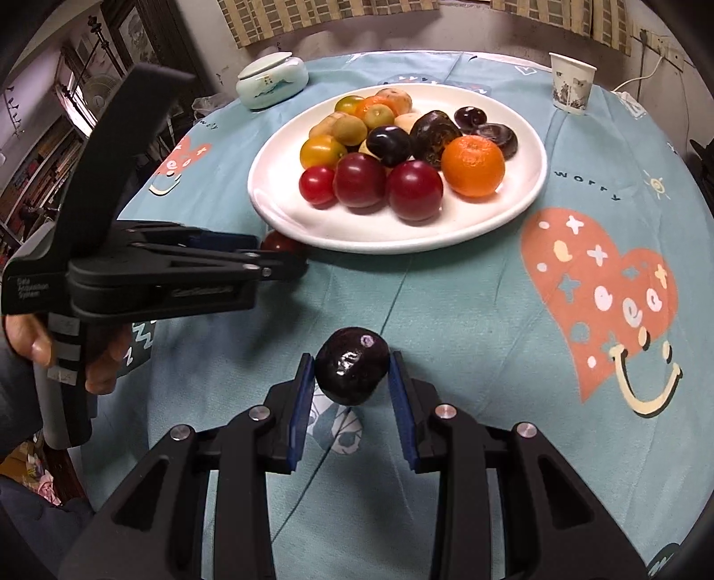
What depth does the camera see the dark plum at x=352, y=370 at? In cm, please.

11.2 cm.

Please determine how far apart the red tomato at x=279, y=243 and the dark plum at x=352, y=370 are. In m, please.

0.107 m.

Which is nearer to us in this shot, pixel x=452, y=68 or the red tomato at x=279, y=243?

The red tomato at x=279, y=243.

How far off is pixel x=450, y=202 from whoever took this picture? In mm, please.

181 mm.

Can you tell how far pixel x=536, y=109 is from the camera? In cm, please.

23.3 cm.

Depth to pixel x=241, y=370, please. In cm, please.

16.4 cm.

